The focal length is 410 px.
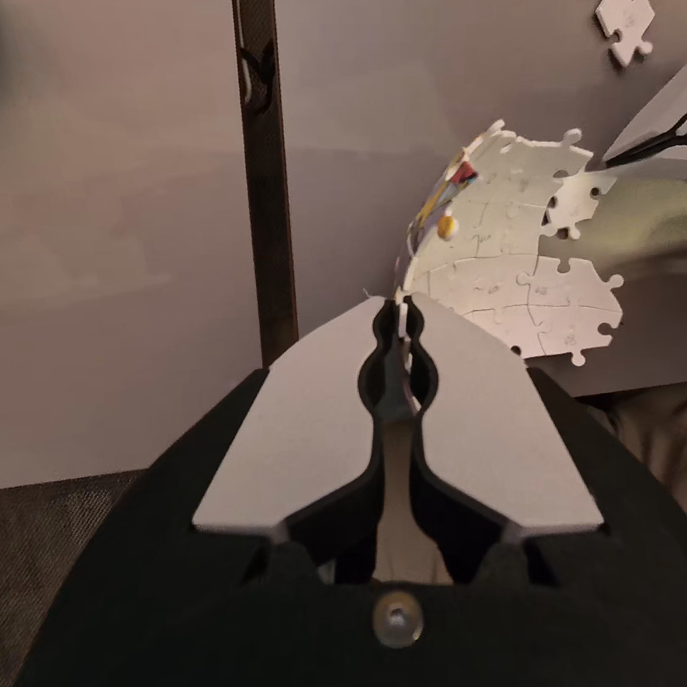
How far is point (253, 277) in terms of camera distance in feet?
0.594

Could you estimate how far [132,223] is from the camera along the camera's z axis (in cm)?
17.1

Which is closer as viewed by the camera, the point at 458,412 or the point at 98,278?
the point at 458,412

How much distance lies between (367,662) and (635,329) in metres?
0.219

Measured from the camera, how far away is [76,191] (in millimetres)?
167

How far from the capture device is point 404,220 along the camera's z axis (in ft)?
0.566

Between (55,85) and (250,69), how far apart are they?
6.7 centimetres

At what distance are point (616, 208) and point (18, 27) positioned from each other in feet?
0.810

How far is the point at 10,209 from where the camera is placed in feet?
0.545

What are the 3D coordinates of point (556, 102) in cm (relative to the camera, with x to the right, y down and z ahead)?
(9.6, -10.8, 16.9)

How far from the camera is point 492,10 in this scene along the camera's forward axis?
15.9 cm

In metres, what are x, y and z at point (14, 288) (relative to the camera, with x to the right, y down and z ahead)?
(-0.118, -0.021, 0.172)

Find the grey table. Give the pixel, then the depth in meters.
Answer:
(440,26), 0.158 meters

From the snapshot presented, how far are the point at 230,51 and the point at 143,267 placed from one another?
0.090 m

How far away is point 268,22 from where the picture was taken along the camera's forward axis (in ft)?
0.532

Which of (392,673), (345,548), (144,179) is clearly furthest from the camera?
(144,179)

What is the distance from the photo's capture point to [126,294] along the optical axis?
0.177m
